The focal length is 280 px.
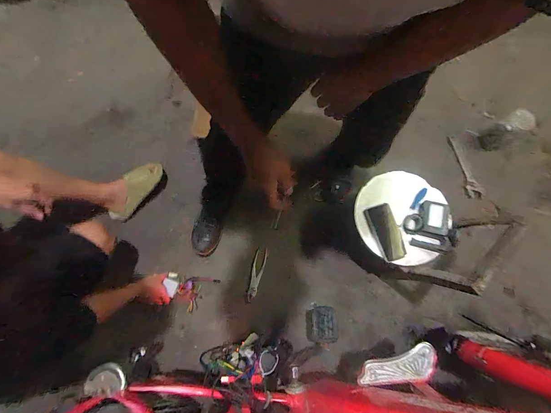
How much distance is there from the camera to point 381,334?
948 millimetres

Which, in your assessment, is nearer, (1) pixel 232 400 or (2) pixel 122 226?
(1) pixel 232 400

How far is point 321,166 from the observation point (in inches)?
42.81

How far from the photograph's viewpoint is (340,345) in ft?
3.083

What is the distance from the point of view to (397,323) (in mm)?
951

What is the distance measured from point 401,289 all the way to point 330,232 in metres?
0.316

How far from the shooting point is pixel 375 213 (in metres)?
0.828

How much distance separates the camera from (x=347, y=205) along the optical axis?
1.084 metres

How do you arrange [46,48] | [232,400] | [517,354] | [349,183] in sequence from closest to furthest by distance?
[232,400] → [517,354] → [349,183] → [46,48]

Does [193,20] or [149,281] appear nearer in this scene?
[193,20]

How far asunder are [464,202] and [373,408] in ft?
2.863

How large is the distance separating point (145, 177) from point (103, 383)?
0.635 meters

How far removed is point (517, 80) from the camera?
107.6cm

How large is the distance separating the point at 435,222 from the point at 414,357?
36.5 cm

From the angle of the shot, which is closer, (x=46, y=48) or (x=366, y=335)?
(x=366, y=335)

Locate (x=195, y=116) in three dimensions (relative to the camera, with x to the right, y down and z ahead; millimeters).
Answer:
(-255, -289, 890)

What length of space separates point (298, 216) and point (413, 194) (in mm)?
401

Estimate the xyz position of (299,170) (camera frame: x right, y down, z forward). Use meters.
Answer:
(0.092, -0.140, 1.082)

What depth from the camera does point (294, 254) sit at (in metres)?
1.031

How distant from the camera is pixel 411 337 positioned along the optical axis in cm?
94.6

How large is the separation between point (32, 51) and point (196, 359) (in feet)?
4.780

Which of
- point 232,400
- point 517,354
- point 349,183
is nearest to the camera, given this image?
point 232,400

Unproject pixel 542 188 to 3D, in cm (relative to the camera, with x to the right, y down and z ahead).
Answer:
(119.0, -8.0, 124.4)
